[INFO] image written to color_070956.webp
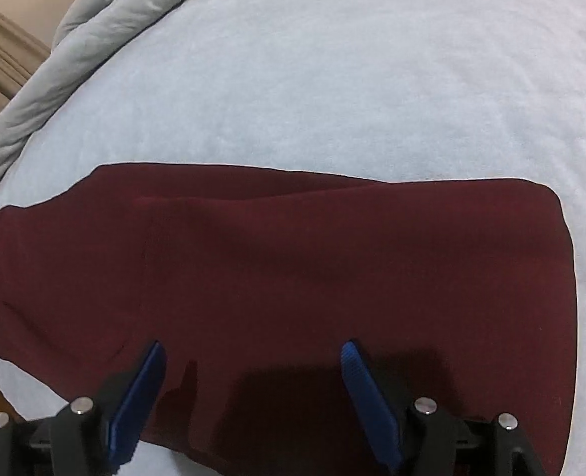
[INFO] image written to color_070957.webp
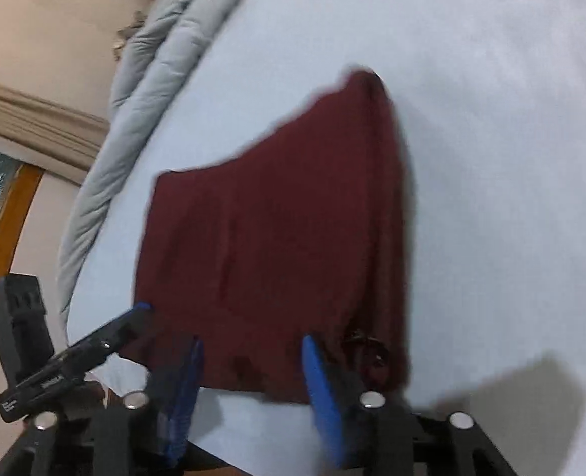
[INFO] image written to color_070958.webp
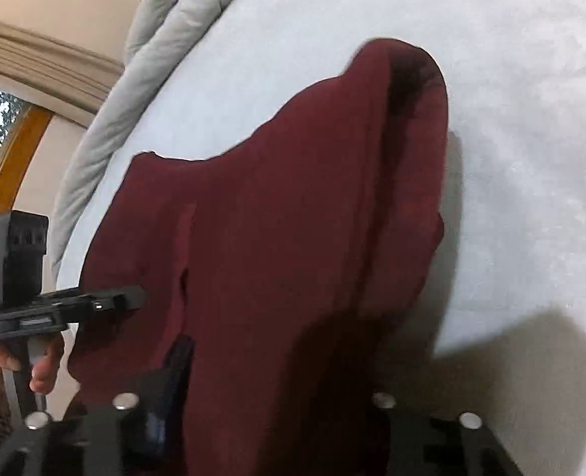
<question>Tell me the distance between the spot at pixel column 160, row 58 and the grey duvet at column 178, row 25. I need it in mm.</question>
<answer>~98 millimeters</answer>
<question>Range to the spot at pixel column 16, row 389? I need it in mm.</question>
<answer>~151 millimeters</answer>
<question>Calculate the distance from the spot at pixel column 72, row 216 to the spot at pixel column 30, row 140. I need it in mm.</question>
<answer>~736 millimeters</answer>
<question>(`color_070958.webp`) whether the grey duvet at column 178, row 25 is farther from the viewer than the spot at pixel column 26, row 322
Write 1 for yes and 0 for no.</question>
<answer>1</answer>
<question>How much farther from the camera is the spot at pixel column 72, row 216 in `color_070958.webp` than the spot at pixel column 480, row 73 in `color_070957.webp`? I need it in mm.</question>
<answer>554 millimeters</answer>
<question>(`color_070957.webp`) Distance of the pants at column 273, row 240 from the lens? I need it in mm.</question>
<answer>~189 millimeters</answer>
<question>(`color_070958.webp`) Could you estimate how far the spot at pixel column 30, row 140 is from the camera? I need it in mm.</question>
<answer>~984 millimeters</answer>
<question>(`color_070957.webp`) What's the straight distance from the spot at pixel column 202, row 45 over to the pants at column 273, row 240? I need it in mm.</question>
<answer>~825 millimeters</answer>
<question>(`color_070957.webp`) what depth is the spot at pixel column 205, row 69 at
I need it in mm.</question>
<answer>~683 millimeters</answer>
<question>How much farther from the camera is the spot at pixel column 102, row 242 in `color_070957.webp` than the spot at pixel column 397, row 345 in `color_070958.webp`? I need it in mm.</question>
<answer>605 millimeters</answer>
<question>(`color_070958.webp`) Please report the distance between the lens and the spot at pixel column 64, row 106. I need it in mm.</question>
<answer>~1022 millimeters</answer>
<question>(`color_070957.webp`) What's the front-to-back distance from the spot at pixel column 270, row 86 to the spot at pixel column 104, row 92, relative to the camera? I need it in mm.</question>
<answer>~1005 millimeters</answer>
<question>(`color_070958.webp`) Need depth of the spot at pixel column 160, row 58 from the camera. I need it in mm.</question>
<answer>~625 millimeters</answer>
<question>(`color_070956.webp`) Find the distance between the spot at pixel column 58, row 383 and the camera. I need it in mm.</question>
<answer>~165 millimeters</answer>
